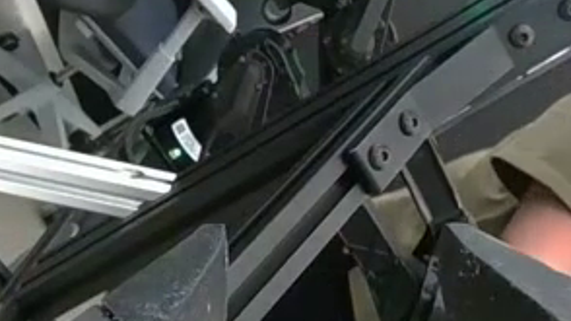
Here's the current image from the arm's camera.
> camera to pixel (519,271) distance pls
Somewhere near 8.4 cm.
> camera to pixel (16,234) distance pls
Somewhere near 32.0 cm.
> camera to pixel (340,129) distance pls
Somewhere near 22.1 cm.
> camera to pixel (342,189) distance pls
Somewhere near 21.4 cm.
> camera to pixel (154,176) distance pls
Somewhere near 30.3 cm.
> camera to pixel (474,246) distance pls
Somewhere near 9.5 cm.
